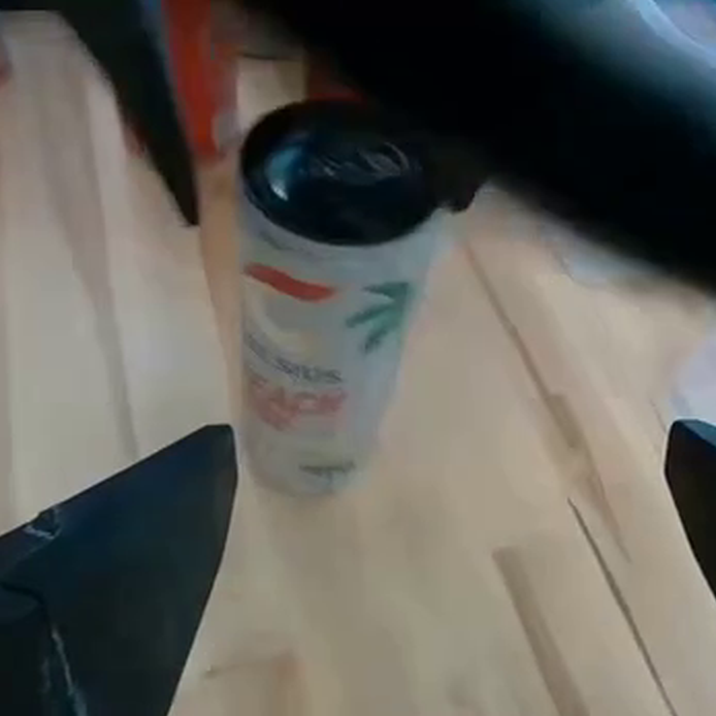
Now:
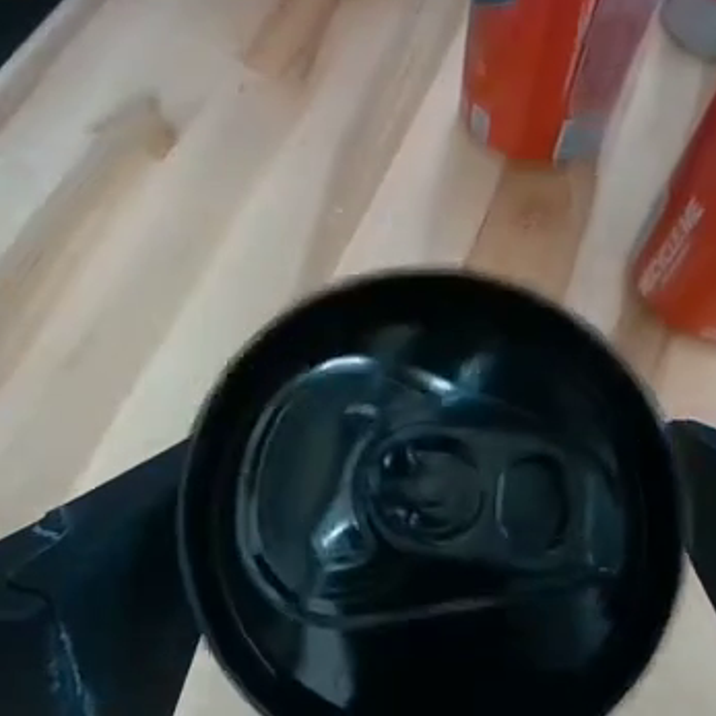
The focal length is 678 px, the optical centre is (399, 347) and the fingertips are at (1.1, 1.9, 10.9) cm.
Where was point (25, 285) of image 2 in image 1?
out of view
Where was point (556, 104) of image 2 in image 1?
[208, 104]
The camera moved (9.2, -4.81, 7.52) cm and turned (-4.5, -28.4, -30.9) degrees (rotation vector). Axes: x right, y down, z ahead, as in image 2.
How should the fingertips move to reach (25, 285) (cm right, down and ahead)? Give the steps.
In image 1: out of view, so can't triangulate
Depth: about 26.2 cm
Right of the camera = (x - centre x) * depth / focal length = (25 - 399) * 26.2 / 678 = -14.5 cm
Down from the camera = (y - centre y) * depth / focal length = (285 - 347) * 26.2 / 678 = -2.4 cm
Offset = (right, down, depth) - fingertips = (-14.5, -2.4, 26.2) - (1.1, 1.9, 10.9) = (-15.6, -4.3, 15.3) cm
Is that point where the fingertips would close? no
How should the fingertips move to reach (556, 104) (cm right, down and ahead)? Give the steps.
In image 1: (208, 104)
Lens distortion: small
Corrected for the turn = (208, 104) rotated by (4.5, 28.4, 30.9) degrees = (714, 59)
Shift in x = 714 - 556 = 158 px
Pixels from centre = 714 - 399 = 315 px
Depth = (focal length * move right - pixels from centre * move ahead) / shift = (678 * 9.2 - 315 * 7.52) / 158 = (6237.6 - 2368.8) / 158 = 3868.8 / 158 = 24.5 cm
Right of the camera = (x - centre x) * depth / focal length = (556 - 399) * 24.5 / 678 = 5.7 cm
Down from the camera = (y - centre y) * depth / focal length = (104 - 347) * 24.5 / 678 = -8.8 cm
Offset = (right, down, depth) - fingertips = (5.7, -8.8, 24.5) - (1.1, 1.9, 10.9) = (4.6, -10.7, 13.6) cm
Is that point where the fingertips would close? no
